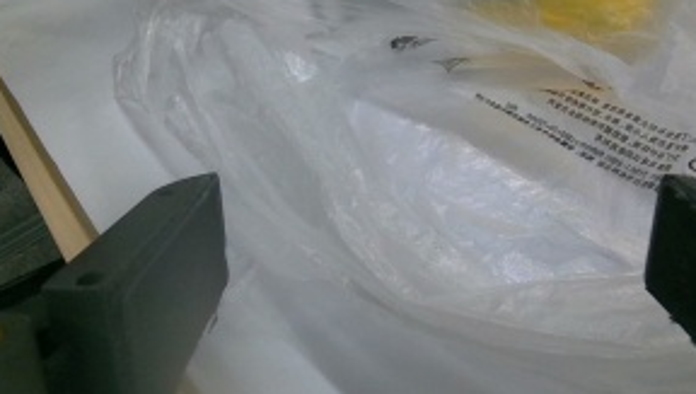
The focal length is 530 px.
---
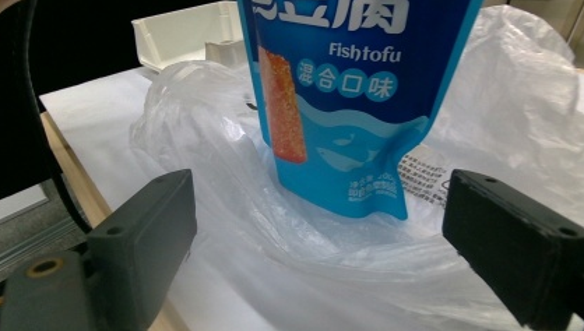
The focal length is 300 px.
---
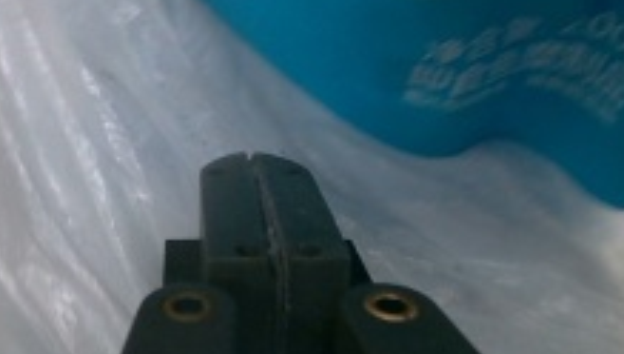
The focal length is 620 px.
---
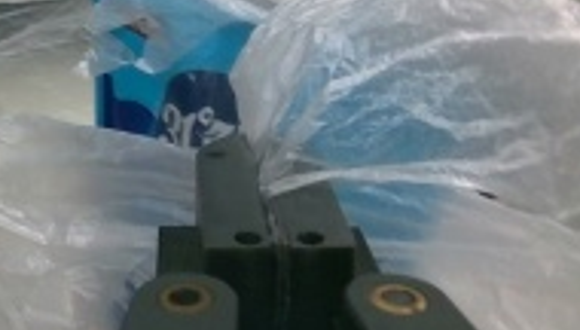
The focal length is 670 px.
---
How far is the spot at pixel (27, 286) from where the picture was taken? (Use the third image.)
9.0cm.
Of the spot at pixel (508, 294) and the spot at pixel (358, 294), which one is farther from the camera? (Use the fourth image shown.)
The spot at pixel (508, 294).
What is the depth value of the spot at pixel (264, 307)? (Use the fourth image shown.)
8.3cm.
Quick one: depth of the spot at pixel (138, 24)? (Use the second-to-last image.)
12.8cm.
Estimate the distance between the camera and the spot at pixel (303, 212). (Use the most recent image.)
9.2cm.
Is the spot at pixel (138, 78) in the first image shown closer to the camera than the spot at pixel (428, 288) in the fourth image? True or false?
False.
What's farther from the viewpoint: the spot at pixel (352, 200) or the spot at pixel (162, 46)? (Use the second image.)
The spot at pixel (162, 46).
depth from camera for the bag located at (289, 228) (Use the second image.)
21.2cm.
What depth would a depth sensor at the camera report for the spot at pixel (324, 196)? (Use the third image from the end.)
21.4cm.
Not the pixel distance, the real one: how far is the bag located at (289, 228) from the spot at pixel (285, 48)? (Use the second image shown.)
11.8cm.
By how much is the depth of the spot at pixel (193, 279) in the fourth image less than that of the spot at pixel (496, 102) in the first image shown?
16.9cm.
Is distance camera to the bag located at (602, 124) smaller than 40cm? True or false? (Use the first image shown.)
True.
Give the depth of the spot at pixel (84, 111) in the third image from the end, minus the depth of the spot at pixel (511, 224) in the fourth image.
28.7cm.
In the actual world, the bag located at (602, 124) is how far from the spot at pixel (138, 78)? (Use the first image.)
26.8cm.
